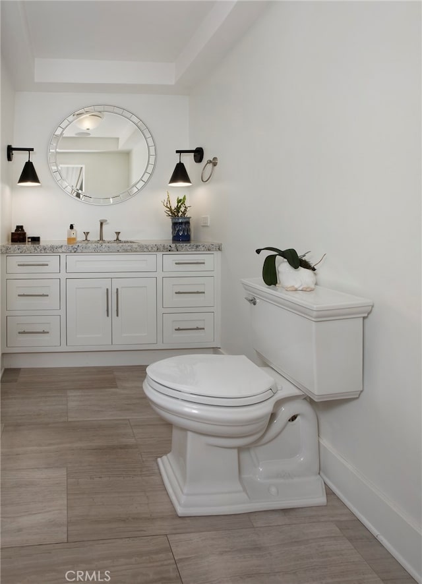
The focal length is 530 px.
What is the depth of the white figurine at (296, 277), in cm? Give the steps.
Edge pixels: (277, 272), (315, 286)
Physical size ≈ 15.9 cm
Size in pixels = √((315 − 277)² + (286 − 272)²) = 40 px
Distance = focal length × physical size / size in pixels = 530 × 15.9 / 40 = 210.7 cm
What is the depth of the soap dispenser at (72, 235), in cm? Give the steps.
Edge pixels: (71, 223), (71, 245)
Physical size ≈ 15.7 cm
Size in pixels = 245 − 223 = 22 px
Distance = focal length × physical size / size in pixels = 530 × 15.7 / 22 = 378.2 cm
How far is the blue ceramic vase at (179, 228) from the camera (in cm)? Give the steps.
Edge pixels: (180, 217), (180, 243)
Physical size ≈ 20.5 cm
Size in pixels = 243 − 217 = 26 px
Distance = focal length × physical size / size in pixels = 530 × 20.5 / 26 = 417.9 cm
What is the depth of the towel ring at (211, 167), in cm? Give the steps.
Edge pixels: (215, 156), (202, 183)
Physical size ≈ 20.9 cm
Size in pixels = √((215 − 202)² + (183 − 156)²) = 30 px
Distance = focal length × physical size / size in pixels = 530 × 20.9 / 30 = 369.2 cm
